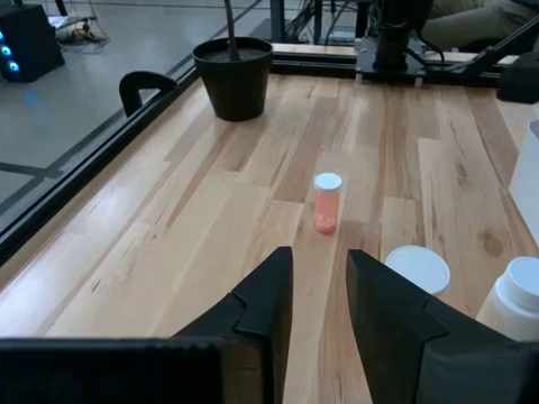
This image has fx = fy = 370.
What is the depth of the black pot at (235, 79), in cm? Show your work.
Physical size ≈ 9.4 cm
Edges: (203, 79), (267, 79)
Apparent size = 267 − 203 = 64 px
Depth = focal length × physical size / apparent size = 370 × 9.4 / 64 = 54.3 cm
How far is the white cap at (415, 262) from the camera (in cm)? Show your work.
Physical size ≈ 4.4 cm
Edges: (395, 249), (449, 283)
Apparent size = √((449 − 395)² + (283 − 249)²) = 64 px
Depth = focal length × physical size / apparent size = 370 × 4.4 / 64 = 25.4 cm
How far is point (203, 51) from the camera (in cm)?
55.8
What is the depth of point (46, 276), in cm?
34.2
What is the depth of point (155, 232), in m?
0.385
